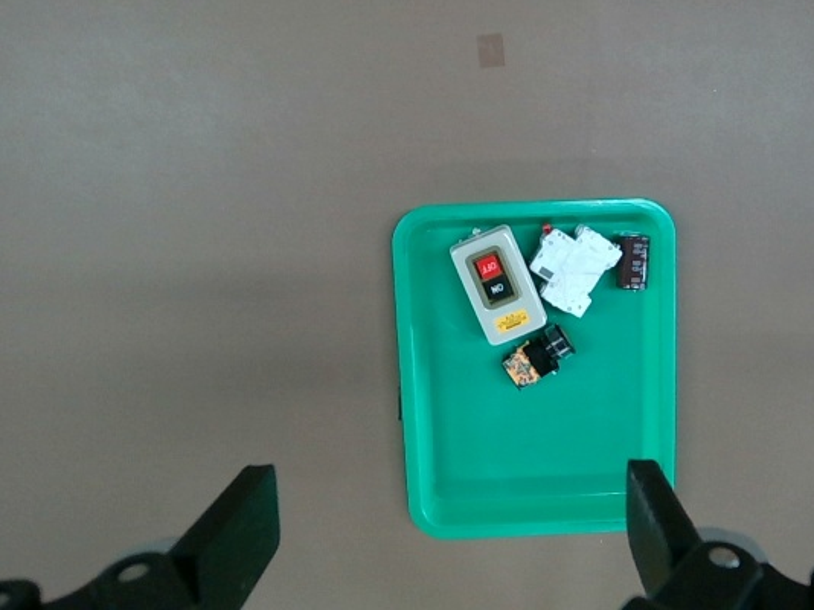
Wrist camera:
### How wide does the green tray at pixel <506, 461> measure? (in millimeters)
265 millimeters

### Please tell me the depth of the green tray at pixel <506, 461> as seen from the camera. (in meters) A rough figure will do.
0.60 meters

